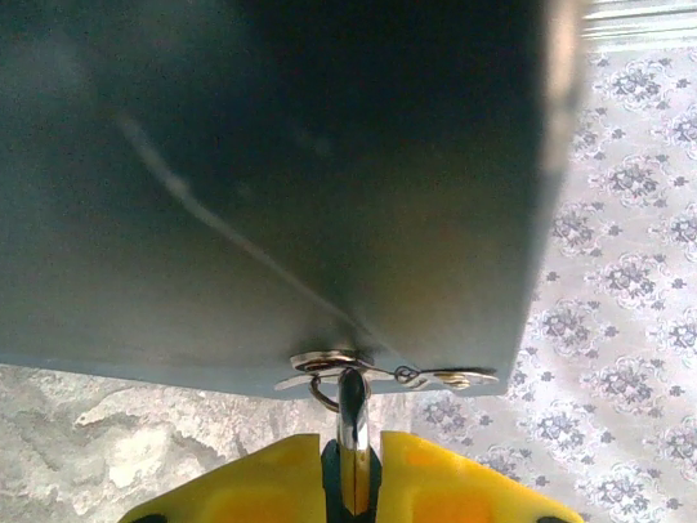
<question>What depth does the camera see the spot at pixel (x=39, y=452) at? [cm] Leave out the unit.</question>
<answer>10.7</answer>
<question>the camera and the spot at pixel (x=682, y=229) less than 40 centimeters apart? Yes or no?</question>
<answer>no</answer>
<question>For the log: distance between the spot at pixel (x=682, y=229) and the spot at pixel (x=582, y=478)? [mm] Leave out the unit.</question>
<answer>298</answer>
